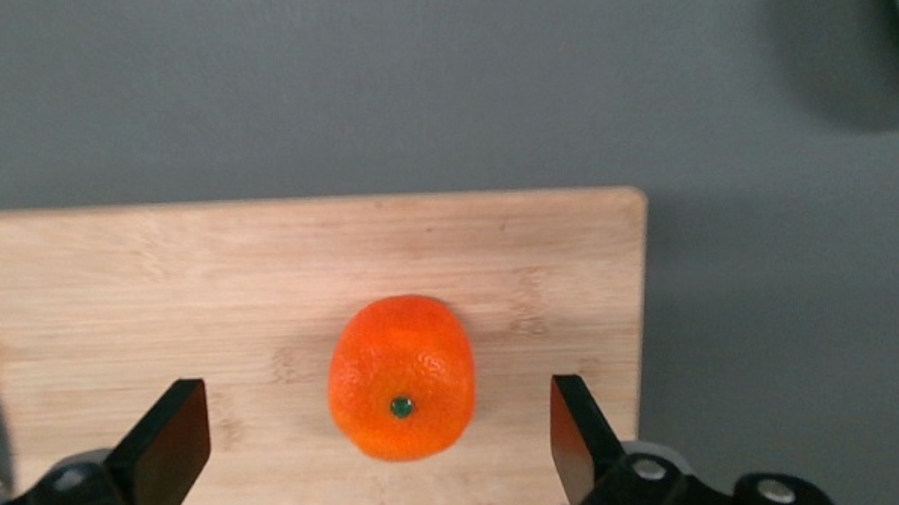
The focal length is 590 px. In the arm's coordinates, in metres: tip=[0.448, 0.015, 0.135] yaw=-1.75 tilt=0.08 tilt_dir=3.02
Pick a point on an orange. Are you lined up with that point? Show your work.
Orange: pixel (402, 367)
Going straight down, the gripper lands at: (396, 276)
Offset right in the picture: about 0.003 m
Offset up in the picture: about -0.025 m
Picture right, in the arm's axes = (cos(yaw), sin(yaw)) = (cos(-1.75), sin(-1.75)) = (-0.178, -0.984)
Picture up, in the arm's axes = (-sin(yaw), cos(yaw)) = (0.984, -0.178)
Move = offset right * picture right + offset up * picture up = 0.003 * (-0.178, -0.984) + (-0.025) * (0.984, -0.178) = (-0.025, 0.001) m
Target = tip + move = (0.448, 0.015) + (-0.025, 0.001) = (0.423, 0.016) m
Length of the move = sqrt((-0.025)^2 + 0.001^2) = 0.025 m
Lined up (within 0.02 m)? 0.025 >= 0.02, so no
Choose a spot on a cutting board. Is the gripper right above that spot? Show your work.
Cutting board: pixel (108, 304)
Going straight down, the gripper lands at: (396, 276)
Offset right in the picture: about -0.143 m
Offset up in the picture: about -0.012 m
Picture right, in the arm's axes = (cos(yaw), sin(yaw)) = (cos(-1.75), sin(-1.75)) = (-0.178, -0.984)
Picture up, in the arm's axes = (-sin(yaw), cos(yaw)) = (0.984, -0.178)
Move = offset right * picture right + offset up * picture up = -0.143 * (-0.178, -0.984) + (-0.012) * (0.984, -0.178) = (0.014, 0.143) m
Target = tip + move = (0.448, 0.015) + (0.014, 0.143) = (0.462, 0.158) m
Length of the move = sqrt(0.014^2 + 0.143^2) = 0.144 m
Lined up (within 0.02 m)? 0.144 >= 0.02, so no
